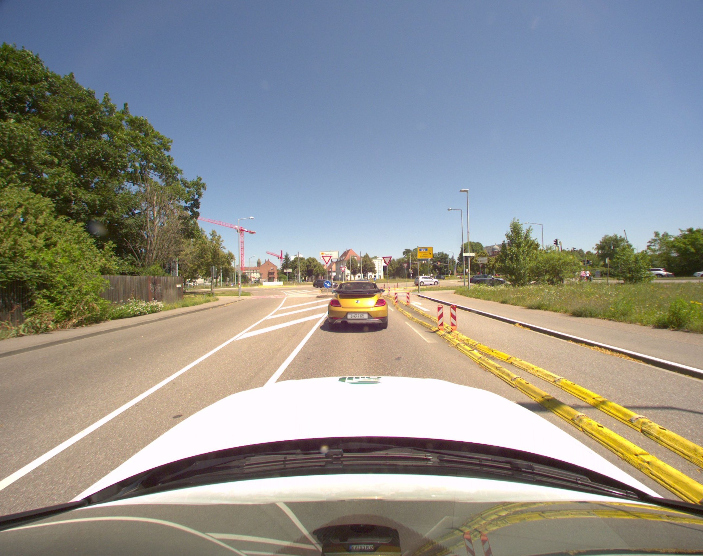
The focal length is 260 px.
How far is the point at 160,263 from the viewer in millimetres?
17238

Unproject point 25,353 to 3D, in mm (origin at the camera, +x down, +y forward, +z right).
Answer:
(1934, 6707, -8438)

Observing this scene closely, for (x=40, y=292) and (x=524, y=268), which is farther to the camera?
(x=524, y=268)

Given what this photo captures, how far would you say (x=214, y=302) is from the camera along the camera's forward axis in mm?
20259

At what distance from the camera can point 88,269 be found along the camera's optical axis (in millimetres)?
12534

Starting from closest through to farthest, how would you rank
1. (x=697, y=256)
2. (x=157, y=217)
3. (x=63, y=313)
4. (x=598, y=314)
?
(x=598, y=314) → (x=63, y=313) → (x=157, y=217) → (x=697, y=256)

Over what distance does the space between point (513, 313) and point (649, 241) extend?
200 ft

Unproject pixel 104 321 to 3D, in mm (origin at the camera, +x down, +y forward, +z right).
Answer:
(1910, 11228, -10766)

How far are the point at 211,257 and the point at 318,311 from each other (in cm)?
2986

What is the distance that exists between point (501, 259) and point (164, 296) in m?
26.7

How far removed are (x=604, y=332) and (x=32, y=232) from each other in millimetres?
20254

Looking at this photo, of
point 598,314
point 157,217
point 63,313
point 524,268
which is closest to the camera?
point 598,314

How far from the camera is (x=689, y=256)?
1653 inches

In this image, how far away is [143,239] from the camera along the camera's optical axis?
59.3ft

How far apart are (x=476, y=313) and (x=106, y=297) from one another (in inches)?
661

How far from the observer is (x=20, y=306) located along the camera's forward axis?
832cm

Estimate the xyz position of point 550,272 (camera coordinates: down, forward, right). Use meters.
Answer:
(-0.33, 23.80, 17.55)

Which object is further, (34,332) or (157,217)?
(157,217)

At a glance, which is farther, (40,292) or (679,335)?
(40,292)

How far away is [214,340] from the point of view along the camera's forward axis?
705cm

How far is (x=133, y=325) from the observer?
1049cm

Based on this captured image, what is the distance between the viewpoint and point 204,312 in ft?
49.0

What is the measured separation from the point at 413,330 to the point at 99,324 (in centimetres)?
1239
